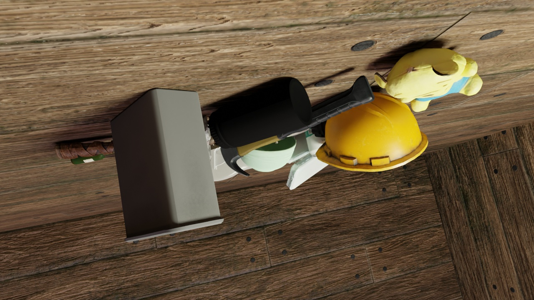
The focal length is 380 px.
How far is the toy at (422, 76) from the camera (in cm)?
68.8
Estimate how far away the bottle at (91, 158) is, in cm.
87.7
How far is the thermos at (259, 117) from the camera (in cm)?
71.2
